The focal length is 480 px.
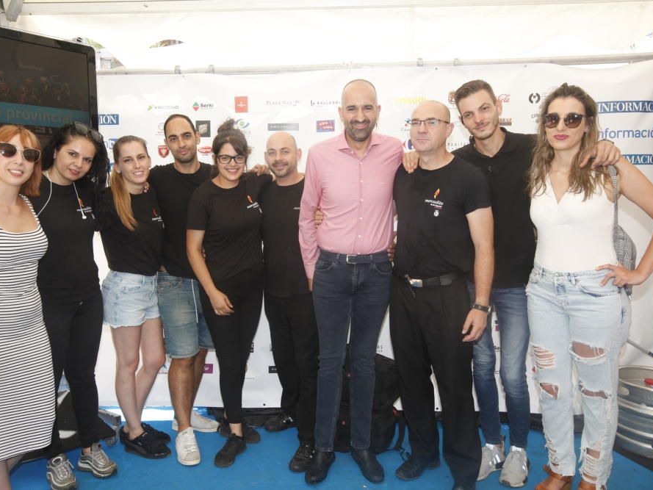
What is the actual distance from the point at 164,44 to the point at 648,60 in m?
3.48

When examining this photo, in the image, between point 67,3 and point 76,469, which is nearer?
point 76,469

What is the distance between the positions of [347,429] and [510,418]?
919 millimetres

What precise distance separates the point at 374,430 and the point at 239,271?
4.04 feet

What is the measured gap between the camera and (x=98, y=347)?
258cm

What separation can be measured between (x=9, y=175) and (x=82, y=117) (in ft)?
3.22

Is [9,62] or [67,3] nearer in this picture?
[9,62]

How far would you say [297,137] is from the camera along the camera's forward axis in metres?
3.49

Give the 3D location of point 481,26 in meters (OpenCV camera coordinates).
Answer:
(1.19, -1.68, 3.76)

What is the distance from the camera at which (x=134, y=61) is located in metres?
3.67

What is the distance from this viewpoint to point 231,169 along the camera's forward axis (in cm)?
259

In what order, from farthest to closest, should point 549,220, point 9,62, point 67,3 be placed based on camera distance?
point 67,3 → point 9,62 → point 549,220

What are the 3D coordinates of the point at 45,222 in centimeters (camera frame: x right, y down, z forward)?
(-134, -10, 226)

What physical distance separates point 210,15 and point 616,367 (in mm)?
3608

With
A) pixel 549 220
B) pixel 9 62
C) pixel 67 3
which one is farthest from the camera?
pixel 67 3

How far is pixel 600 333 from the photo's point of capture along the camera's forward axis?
2057 mm

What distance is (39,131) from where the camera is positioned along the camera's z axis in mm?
2666

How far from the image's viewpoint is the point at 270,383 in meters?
3.58

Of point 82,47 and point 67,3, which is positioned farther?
point 67,3

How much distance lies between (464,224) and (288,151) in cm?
101

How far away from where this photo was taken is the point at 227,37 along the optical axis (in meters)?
3.82

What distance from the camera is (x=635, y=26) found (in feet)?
12.0

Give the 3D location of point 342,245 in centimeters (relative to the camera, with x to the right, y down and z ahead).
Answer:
(8, 0, 241)
